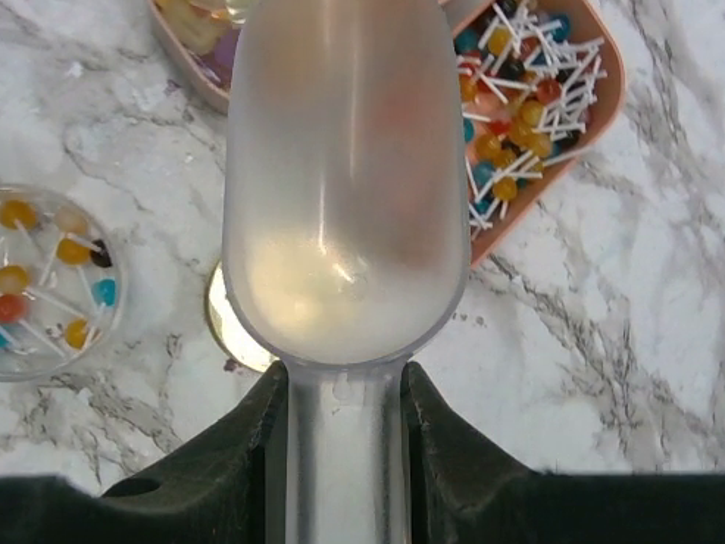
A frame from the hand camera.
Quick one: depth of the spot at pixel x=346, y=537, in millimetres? Its depth is about 121 mm.
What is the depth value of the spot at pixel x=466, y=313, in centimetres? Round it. About 36 cm from the camera.
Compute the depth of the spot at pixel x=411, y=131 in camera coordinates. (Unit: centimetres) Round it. The camera is 14 cm from the spot at pixel x=411, y=131.
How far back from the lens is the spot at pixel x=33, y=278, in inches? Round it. It's 11 in away.
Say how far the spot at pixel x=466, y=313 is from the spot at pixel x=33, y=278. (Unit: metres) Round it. Straight line: 0.24 m.
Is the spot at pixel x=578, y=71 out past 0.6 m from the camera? No
